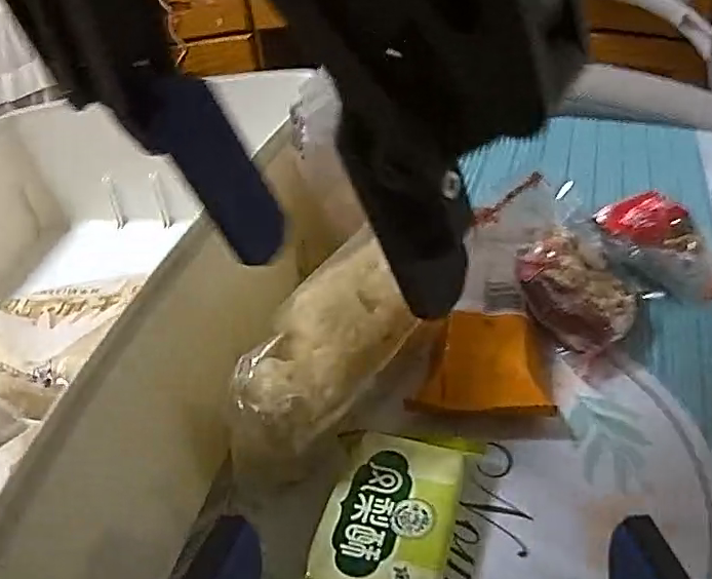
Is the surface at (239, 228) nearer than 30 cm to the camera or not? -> yes
